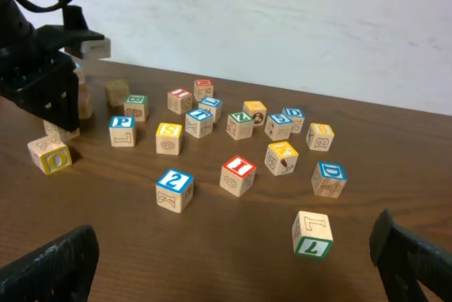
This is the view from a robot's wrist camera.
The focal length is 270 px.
- If a cloth were dragged sideways across the view toward the right, which would be the final one it met, the block at [176, 183] or the yellow-faced cube at [48, 150]?
1) the block
2) the yellow-faced cube
- 1)
- Which side of the block at [176, 183], left or right as the camera sees it, would you poke so that it slides farther from the yellow-faced cube at [48, 150]?
1) right
2) left
- 2)
